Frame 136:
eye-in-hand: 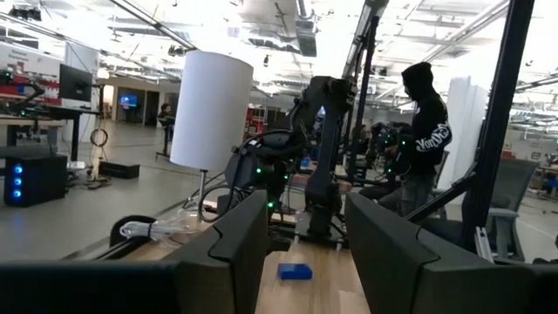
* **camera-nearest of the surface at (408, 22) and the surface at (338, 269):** surface at (338, 269)
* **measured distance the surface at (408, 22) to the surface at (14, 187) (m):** 5.02
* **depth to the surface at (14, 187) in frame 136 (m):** 2.84
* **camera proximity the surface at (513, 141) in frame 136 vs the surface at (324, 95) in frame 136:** surface at (324, 95) in frame 136
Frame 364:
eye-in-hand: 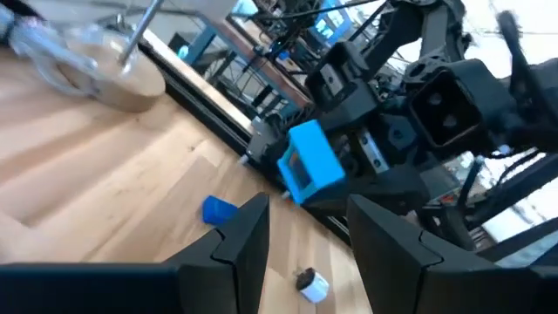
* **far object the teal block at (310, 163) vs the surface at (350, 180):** surface at (350, 180)
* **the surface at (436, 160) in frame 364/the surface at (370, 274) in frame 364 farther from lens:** surface at (436, 160) in frame 364
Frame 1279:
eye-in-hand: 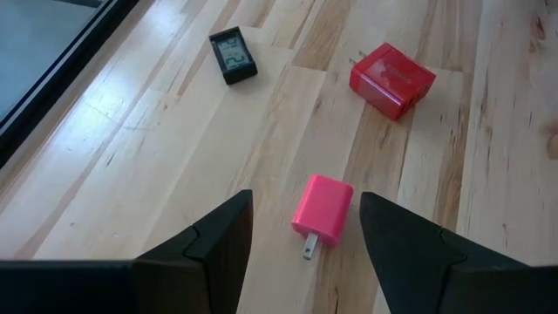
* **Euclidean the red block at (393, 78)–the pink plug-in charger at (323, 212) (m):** 0.13
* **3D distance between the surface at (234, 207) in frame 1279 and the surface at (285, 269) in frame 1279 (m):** 0.14
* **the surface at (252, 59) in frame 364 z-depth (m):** 1.37
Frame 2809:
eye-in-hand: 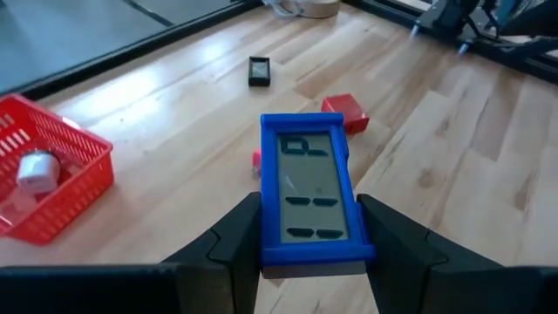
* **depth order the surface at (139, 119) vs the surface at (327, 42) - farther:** surface at (327, 42)
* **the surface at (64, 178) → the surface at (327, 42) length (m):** 0.49
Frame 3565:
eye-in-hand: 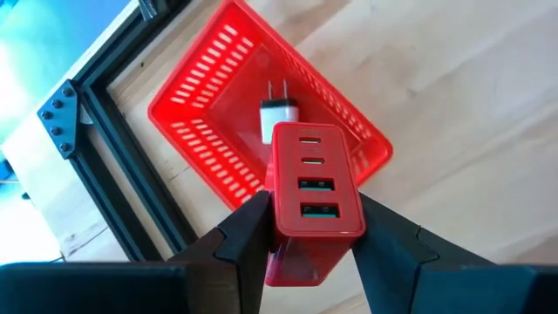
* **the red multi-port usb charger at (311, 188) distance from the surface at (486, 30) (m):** 0.20
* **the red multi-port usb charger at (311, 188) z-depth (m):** 0.09
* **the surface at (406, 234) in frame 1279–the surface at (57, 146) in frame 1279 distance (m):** 0.34
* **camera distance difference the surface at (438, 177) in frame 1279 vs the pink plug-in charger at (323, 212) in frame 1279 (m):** 0.03
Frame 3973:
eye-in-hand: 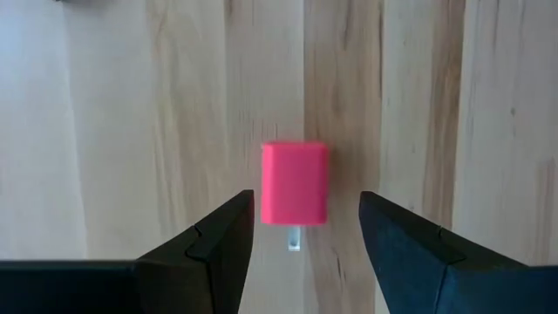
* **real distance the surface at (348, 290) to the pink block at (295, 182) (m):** 0.09
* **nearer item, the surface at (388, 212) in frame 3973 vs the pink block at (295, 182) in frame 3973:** surface at (388, 212) in frame 3973
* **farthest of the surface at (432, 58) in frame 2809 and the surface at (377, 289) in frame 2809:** surface at (432, 58) in frame 2809
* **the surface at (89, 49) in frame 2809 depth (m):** 1.85
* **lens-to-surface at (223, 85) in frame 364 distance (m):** 2.23
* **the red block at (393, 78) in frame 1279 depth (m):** 0.24
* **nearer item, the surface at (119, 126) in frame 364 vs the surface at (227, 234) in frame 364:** surface at (227, 234) in frame 364
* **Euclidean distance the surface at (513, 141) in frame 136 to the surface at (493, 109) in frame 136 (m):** 4.64
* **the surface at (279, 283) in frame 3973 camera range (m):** 0.17
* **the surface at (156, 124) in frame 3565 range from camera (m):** 0.22
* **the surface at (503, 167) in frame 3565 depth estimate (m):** 0.21
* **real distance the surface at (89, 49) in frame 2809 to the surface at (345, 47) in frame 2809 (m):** 1.96
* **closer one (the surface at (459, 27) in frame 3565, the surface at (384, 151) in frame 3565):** surface at (384, 151) in frame 3565
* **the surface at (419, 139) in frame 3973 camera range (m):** 0.16
